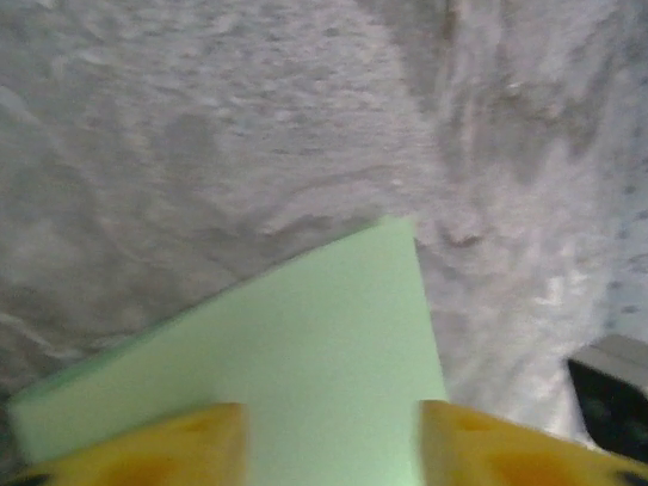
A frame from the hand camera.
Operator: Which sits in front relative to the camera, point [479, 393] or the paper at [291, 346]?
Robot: the paper at [291, 346]
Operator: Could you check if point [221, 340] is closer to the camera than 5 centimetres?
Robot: no
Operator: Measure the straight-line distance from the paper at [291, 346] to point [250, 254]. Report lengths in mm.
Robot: about 25 millimetres
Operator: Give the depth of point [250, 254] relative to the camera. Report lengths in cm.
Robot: about 9.6 centimetres
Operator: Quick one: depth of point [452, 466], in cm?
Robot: about 6.9 centimetres
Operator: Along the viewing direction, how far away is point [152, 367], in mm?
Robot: about 80 millimetres
